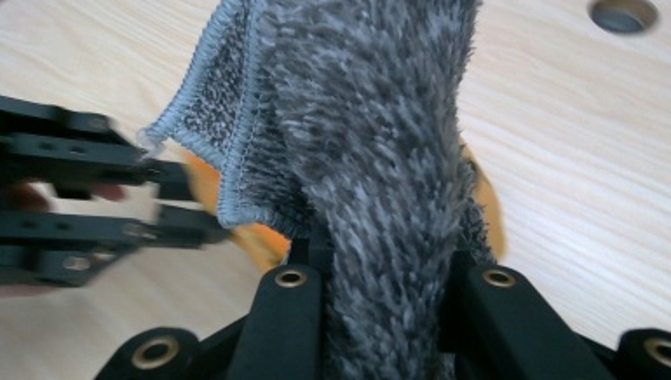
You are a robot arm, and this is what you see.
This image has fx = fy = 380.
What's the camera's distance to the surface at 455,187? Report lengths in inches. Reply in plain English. As far as I can tell, the surface at 455,187 is 2.9in from the camera.
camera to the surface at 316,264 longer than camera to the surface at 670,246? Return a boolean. False
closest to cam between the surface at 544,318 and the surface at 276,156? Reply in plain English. Comparing how far the surface at 544,318 and the surface at 276,156 are from the camera, the nearer is the surface at 544,318.
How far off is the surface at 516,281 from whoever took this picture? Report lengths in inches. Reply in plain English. The distance between the camera and the surface at 516,281 comes out to 2.8in.
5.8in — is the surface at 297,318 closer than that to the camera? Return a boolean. True
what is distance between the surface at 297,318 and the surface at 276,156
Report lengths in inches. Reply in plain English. The surface at 297,318 and the surface at 276,156 are 1.6in apart.
